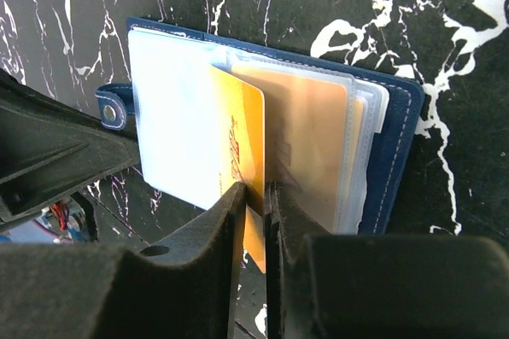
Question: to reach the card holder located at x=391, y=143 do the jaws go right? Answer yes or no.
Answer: yes

